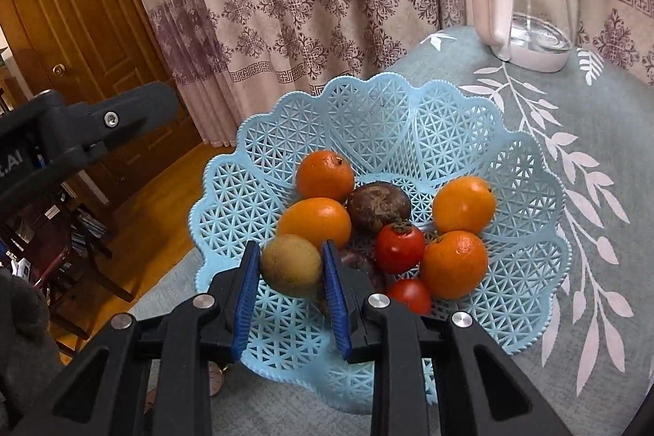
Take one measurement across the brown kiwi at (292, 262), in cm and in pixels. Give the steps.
Real span ≈ 2.5 cm
Endpoints: (287, 296), (297, 235)
Apparent span = sqrt((297 - 287)^2 + (296 - 235)^2) = 62 px
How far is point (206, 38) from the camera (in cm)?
116.3
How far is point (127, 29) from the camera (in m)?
1.22
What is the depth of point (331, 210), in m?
0.15
